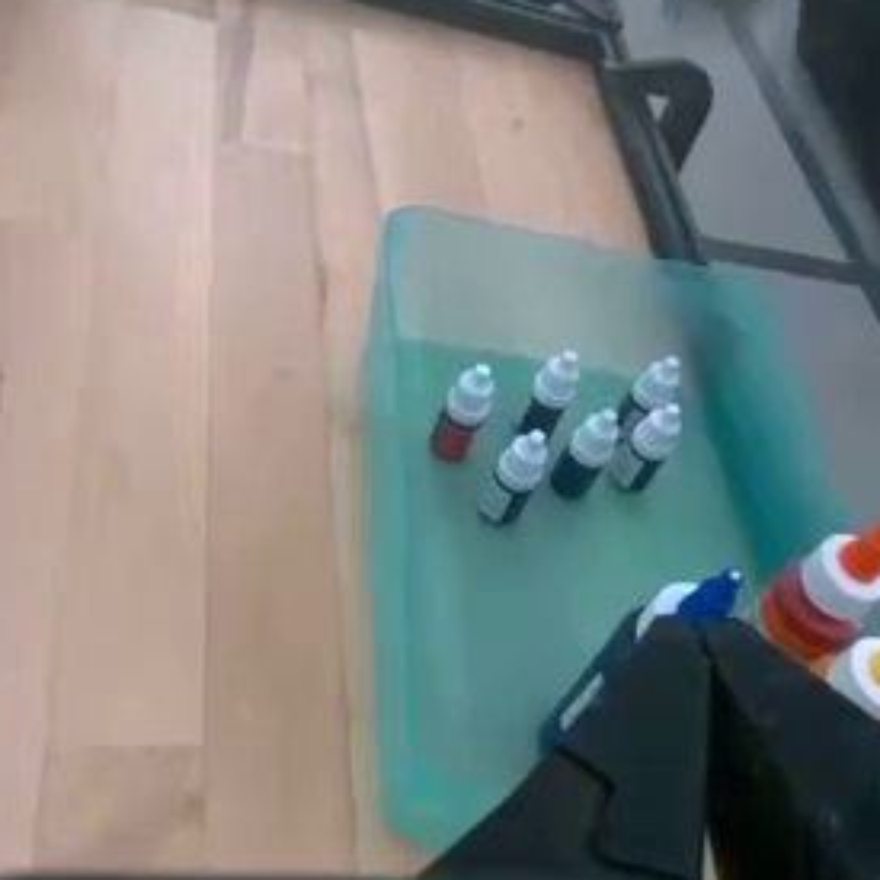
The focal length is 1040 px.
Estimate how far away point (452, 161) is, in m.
0.58
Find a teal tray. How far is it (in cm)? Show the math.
Location: (504, 600)
Edge pixels: (368, 529), (845, 515)
Size in pixels = sqrt((845 - 368)**2 + (529 - 515)**2) = 477 px
Physical size ~ 19.4 cm
Distance = focal length * physical size / size in pixels = 1040 * 19.4 / 477 = 42.3 cm
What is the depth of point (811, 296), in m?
2.37
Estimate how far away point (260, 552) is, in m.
0.38
